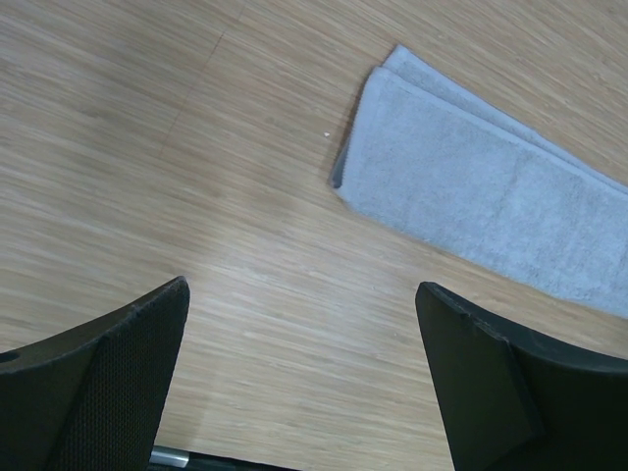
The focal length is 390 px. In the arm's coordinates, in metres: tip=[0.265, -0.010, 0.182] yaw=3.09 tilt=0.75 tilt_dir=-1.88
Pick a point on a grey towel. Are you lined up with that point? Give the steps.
Grey towel: at (437, 166)
Where the gripper would land if lowered vertically: (258, 226)
Offset right in the picture ≈ 0.157 m
Offset up in the picture ≈ 0.051 m
Picture right, in the arm's axes = (cos(yaw), sin(yaw)) = (cos(3.09), sin(3.09)) = (-0.999, 0.052)
Picture up, in the arm's axes = (-sin(yaw), cos(yaw)) = (-0.052, -0.999)
Move = offset right × picture right + offset up × picture up = 0.157 × (-0.999, 0.052) + 0.051 × (-0.052, -0.999) = (-0.159, -0.043) m
Target = tip + move = (0.265, -0.010) + (-0.159, -0.043) = (0.106, -0.053) m
Distance to move = √((-0.159)² + (-0.043)²) = 0.165 m
Lined up (within 0.02 m)? 0.165 ≥ 0.02, so no
